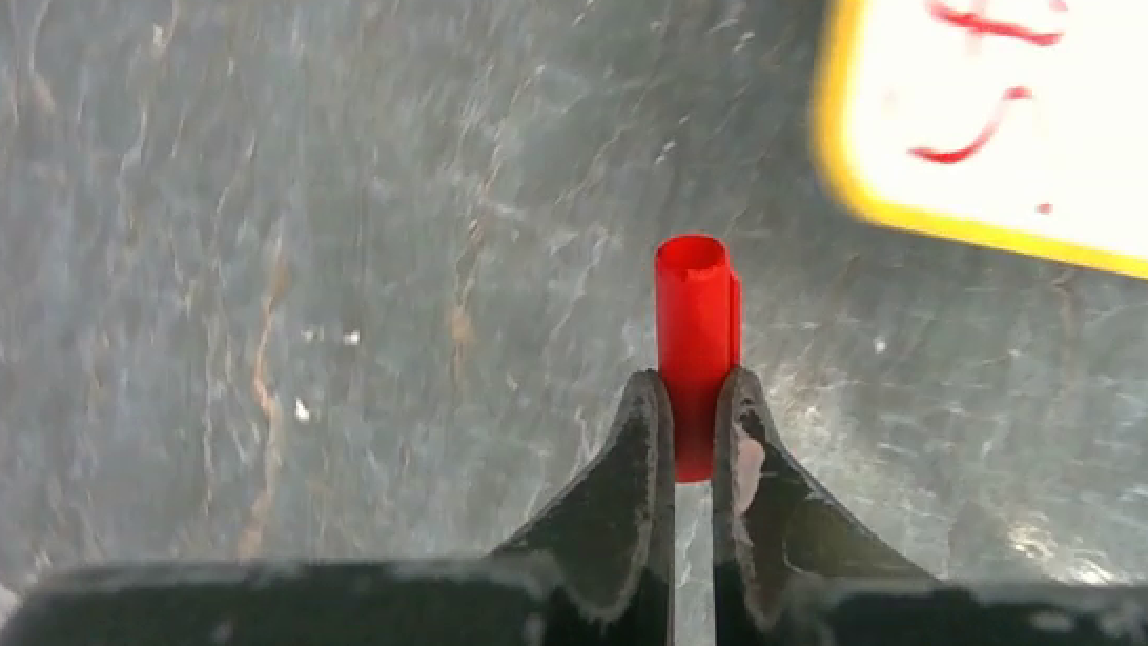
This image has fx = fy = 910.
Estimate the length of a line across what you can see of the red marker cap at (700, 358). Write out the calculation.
Real size ≈ 1.3 cm
Endpoints: (659, 358), (741, 358)
Apparent size = 741 − 659 = 82 px
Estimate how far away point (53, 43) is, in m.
0.468
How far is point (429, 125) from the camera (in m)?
0.438
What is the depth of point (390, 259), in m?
0.444
